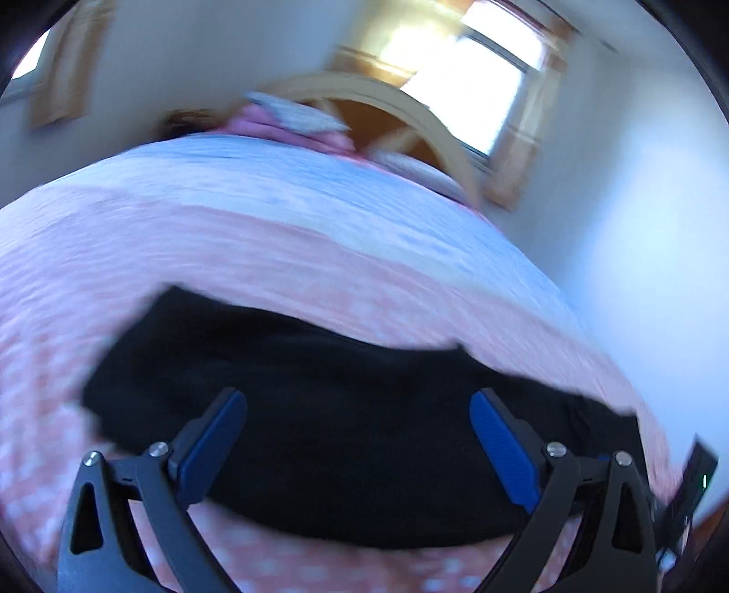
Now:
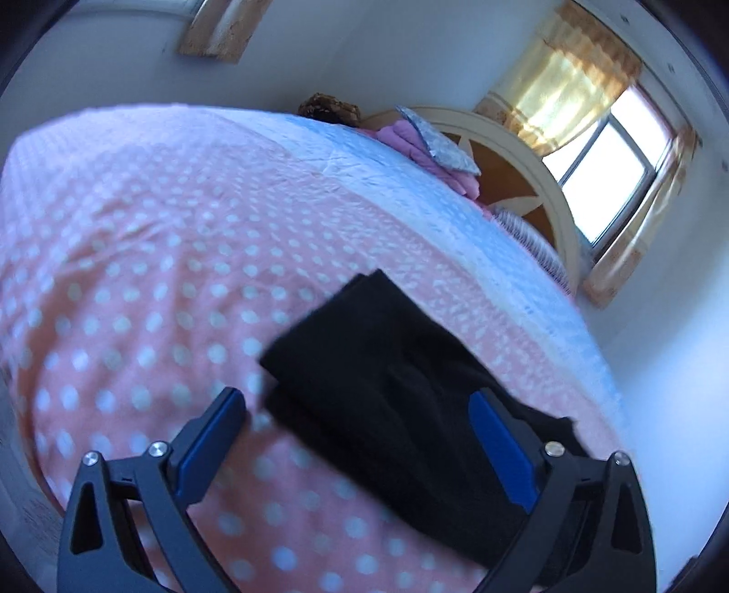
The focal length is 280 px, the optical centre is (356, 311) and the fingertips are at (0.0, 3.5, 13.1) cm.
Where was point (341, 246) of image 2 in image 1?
[169, 268]
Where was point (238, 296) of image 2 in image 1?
[75, 356]
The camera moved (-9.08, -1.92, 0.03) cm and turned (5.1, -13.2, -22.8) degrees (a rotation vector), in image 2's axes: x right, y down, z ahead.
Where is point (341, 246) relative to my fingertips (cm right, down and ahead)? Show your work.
Match in image 1: (169, 268)
Lens distortion: too large to triangulate
Depth ≈ 25.7 cm
Right of the camera = (x - centre x) · depth / focal length = (341 - 356) · 25.7 / 280 = -1.4 cm
Down from the camera = (y - centre y) · depth / focal length = (246 - 311) · 25.7 / 280 = -6.0 cm
Offset = (right, down, depth) - fingertips = (-1.4, -6.0, 25.7) - (0.0, 3.5, 13.1) = (-1.4, -9.5, 12.6) cm
Between the fingers? no
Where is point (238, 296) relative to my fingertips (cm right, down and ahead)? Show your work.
Match in image 1: (75, 356)
Lens distortion: too large to triangulate
Depth ≈ 15.1 cm
Right of the camera ≈ -6.8 cm
Down from the camera ≈ -0.9 cm
Offset = (right, down, depth) - fingertips = (-6.8, -0.9, 15.1) - (0.0, 3.5, 13.1) = (-6.8, -4.4, 2.0) cm
Between the fingers? no
